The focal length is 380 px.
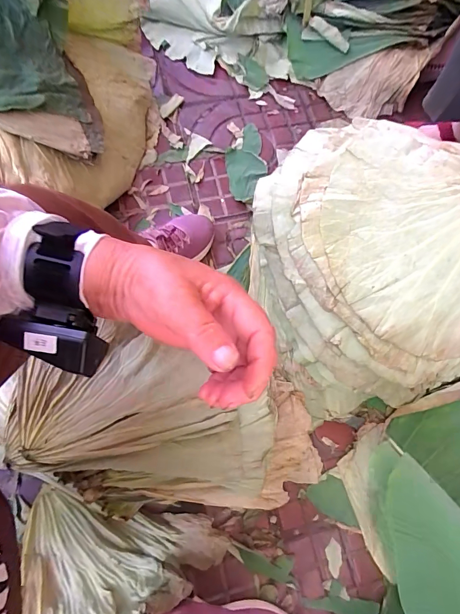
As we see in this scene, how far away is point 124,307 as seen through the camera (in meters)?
0.253

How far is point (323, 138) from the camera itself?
639 millimetres

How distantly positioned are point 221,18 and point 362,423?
934 mm

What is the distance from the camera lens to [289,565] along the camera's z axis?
0.590 meters

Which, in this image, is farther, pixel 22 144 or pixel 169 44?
pixel 169 44

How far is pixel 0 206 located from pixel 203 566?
0.594 meters

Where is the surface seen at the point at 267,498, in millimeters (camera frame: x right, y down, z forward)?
(62, 317, 593)

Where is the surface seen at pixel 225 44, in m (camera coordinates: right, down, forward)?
(-0.009, -0.606, 0.926)

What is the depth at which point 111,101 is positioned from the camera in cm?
78.4

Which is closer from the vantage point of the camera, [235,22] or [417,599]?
[417,599]

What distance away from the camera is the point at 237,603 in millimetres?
557

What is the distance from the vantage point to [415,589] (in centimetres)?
34.7

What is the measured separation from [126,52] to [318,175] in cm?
52.0

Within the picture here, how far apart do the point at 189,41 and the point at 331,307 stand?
763mm

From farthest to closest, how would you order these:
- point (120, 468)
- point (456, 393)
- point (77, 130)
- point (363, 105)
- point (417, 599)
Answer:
point (363, 105) > point (77, 130) > point (456, 393) > point (120, 468) > point (417, 599)

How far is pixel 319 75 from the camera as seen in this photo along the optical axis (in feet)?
2.969

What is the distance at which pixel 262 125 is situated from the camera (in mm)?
892

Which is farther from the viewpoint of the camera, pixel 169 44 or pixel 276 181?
pixel 169 44

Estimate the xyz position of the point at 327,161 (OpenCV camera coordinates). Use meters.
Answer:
(0.156, -0.228, 0.612)

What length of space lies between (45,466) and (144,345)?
22.5 centimetres

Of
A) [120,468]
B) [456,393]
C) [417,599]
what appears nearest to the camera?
[417,599]

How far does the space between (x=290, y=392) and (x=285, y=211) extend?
0.982 feet

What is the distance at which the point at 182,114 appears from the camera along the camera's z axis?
884 millimetres
